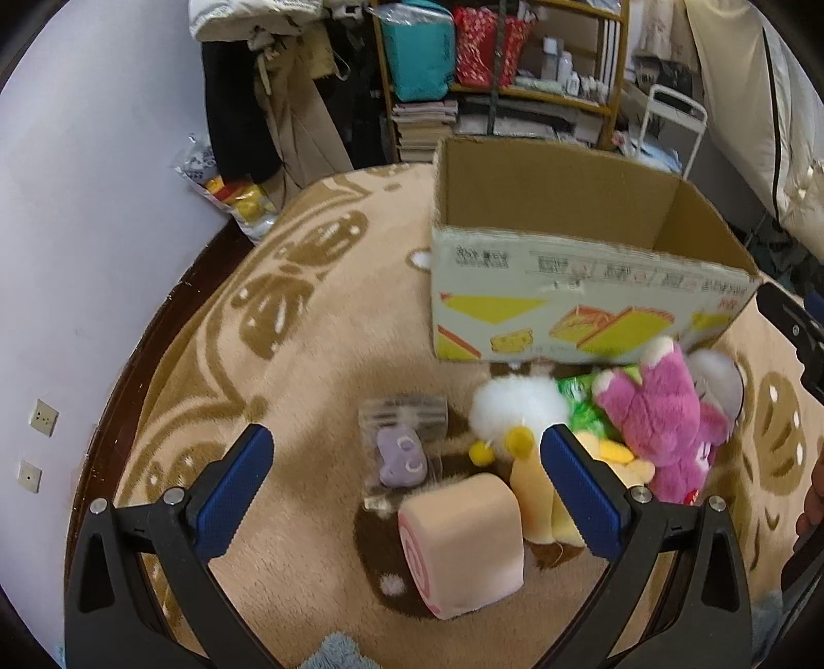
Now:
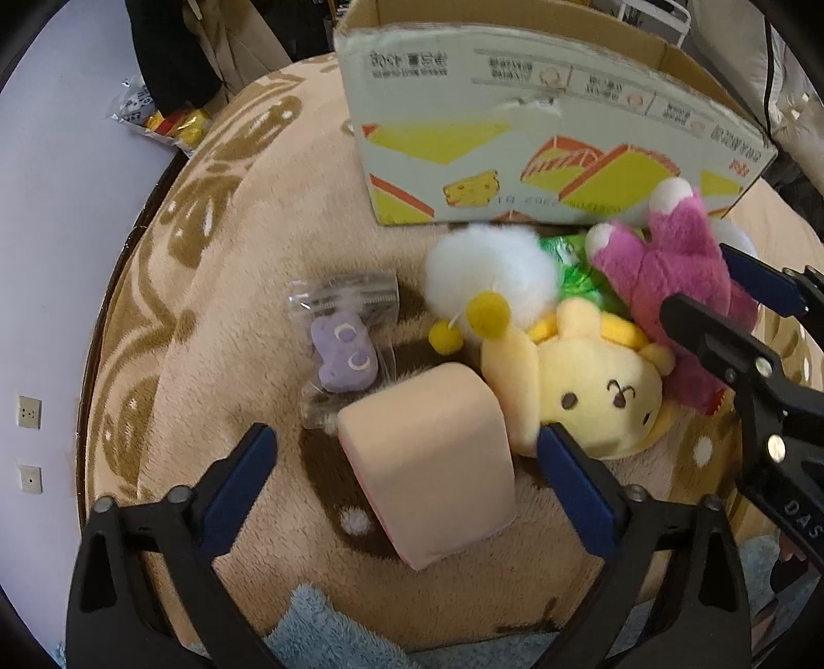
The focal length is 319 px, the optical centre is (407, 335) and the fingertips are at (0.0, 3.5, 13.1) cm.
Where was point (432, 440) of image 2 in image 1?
[471, 526]
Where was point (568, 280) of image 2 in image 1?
[577, 412]
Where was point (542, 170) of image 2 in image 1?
[565, 328]
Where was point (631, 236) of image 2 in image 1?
[626, 382]
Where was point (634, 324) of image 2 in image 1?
[624, 445]
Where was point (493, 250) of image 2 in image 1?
[523, 395]
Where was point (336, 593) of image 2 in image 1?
[363, 641]
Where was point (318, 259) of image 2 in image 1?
[384, 380]
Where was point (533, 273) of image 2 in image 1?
[551, 412]
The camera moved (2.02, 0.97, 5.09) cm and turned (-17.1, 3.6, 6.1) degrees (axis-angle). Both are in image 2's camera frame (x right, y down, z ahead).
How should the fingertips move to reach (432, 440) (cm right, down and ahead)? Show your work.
Match in image 1: (471, 526)
Lens distortion: too large to triangulate
Depth by eye ≈ 9.3 cm
Right of the camera ≈ 0.7 cm
Down from the camera ≈ 3.2 cm
From the fingertips = (right, down, depth) - fingertips = (0.7, 3.2, 9.3) - (0.0, 3.5, 13.1) = (0.7, -0.3, -3.8) cm
If I closed now, would that point be between the fingertips? maybe
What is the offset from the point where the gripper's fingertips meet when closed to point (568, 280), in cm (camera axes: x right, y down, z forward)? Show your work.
Match in image 1: (577, 412)
Lens distortion: too large to triangulate
Depth by eye ≈ 13.8 cm
Right of the camera ≈ 7.8 cm
Down from the camera ≈ -2.7 cm
From the fingertips = (right, down, depth) - fingertips = (7.8, -2.7, 13.8) - (0.0, 3.5, 13.1) = (7.8, -6.2, 0.7) cm
If I closed now, would that point be between the fingertips? no
